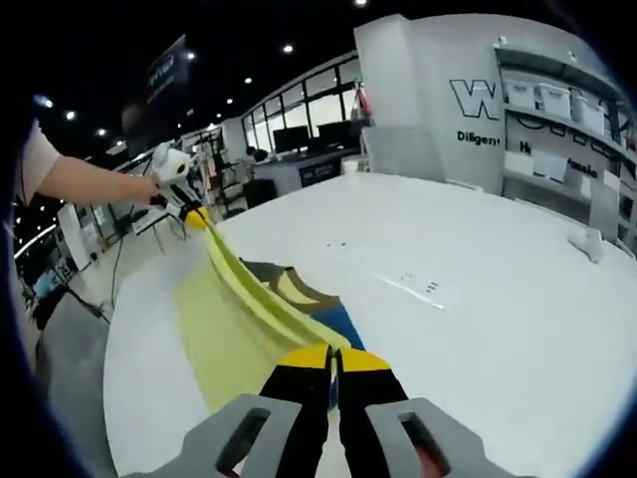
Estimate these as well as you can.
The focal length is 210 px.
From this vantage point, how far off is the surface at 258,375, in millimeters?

Roughly 201 millimeters.

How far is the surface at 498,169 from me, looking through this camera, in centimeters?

It's about 157.4 centimeters away.

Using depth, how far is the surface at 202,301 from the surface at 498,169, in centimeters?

252.9 centimeters or so.

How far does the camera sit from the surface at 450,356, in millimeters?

It's roughly 188 millimeters from the lens.

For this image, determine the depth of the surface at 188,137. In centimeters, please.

Somewhere near 455.9 centimeters.

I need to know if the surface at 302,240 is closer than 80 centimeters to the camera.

Yes

